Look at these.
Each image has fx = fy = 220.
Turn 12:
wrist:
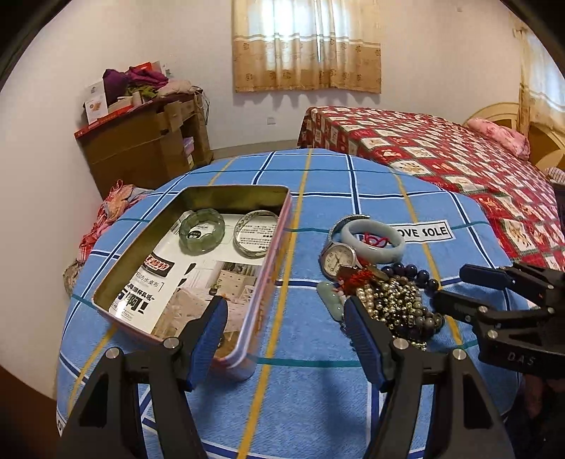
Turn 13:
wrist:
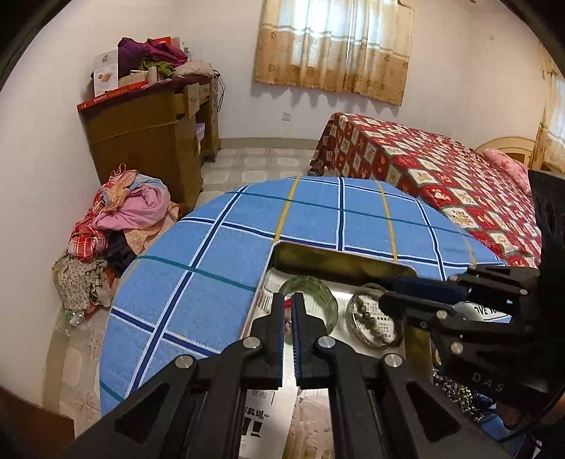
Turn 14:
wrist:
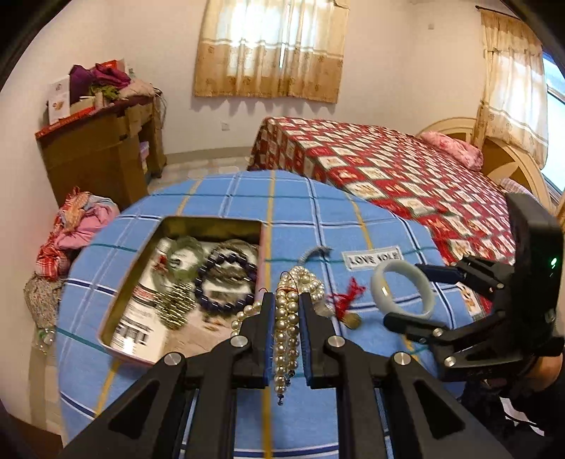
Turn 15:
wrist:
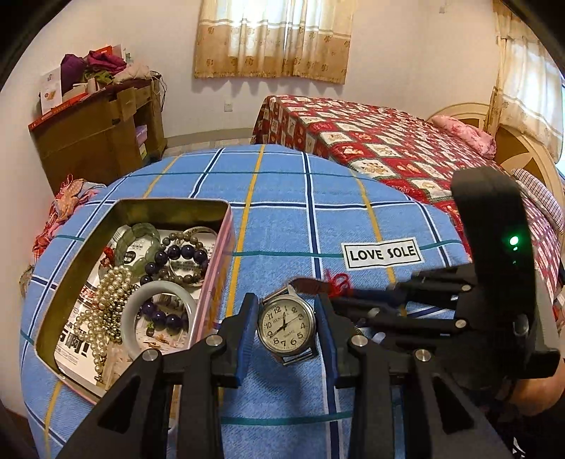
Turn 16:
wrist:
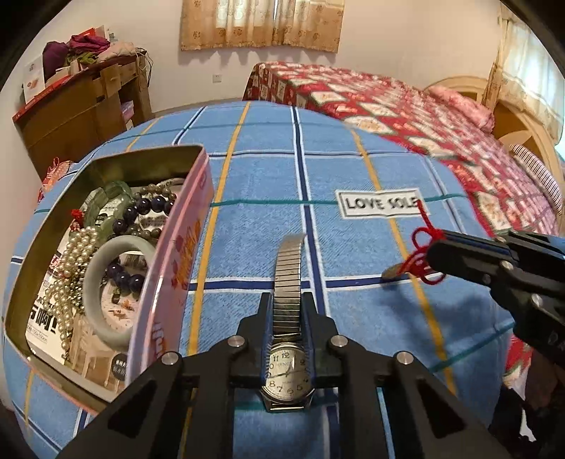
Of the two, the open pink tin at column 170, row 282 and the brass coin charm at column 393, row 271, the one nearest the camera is the open pink tin.
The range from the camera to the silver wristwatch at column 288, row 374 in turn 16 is 95mm.
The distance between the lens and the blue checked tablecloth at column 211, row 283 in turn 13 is 209mm.
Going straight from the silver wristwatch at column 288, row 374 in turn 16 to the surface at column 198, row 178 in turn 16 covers 138mm.
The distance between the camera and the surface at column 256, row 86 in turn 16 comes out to 1024mm.
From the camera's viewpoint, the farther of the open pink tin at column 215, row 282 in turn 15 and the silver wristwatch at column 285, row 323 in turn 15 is the open pink tin.
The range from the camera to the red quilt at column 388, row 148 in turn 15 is 512mm.
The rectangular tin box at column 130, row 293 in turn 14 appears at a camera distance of 196mm.
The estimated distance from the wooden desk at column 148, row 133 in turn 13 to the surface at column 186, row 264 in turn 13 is 972mm.
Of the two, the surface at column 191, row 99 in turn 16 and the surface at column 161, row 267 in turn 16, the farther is the surface at column 191, row 99 in turn 16.
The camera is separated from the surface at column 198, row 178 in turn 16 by 143mm.
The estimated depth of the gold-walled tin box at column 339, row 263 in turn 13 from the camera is 212mm.
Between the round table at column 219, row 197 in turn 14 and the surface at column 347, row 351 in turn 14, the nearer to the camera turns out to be the surface at column 347, row 351 in turn 14.
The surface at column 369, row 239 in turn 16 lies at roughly 170mm from the camera.
